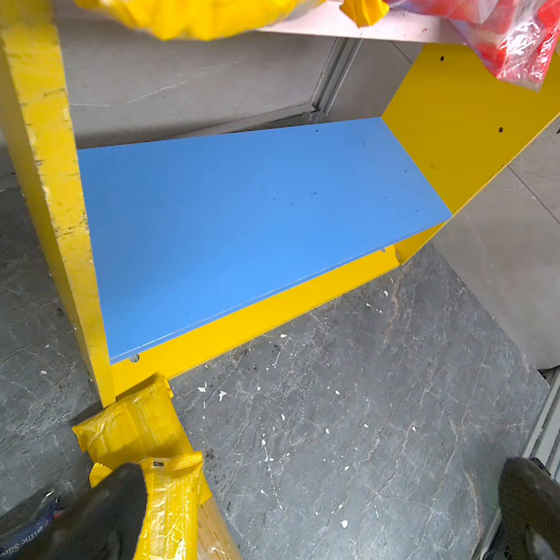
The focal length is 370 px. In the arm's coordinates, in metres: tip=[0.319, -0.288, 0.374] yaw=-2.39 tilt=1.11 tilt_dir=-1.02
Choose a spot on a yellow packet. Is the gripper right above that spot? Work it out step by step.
Yellow packet: pixel (141, 435)
Spot straight below the gripper: (194, 531)
Error right in the image ≈ -0.061 m
Error up in the image ≈ 0.075 m
Image right, in the arm's axes = (cos(yaw), sin(yaw)) = (cos(-2.39), sin(-2.39)) = (-0.731, -0.683)
Image up, in the arm's axes = (-sin(yaw), cos(yaw)) = (0.683, -0.731)
Move = error right · image right + error up · image up = -0.061 · (-0.731, -0.683) + 0.075 · (0.683, -0.731) = (0.096, -0.013) m
Target = tip + move = (0.319, -0.288) + (0.096, -0.013) = (0.415, -0.301) m
Distance to move = √(0.096² + (-0.013)²) = 0.097 m
Lined up (within 0.02 m)? 0.097 ≥ 0.02, so no
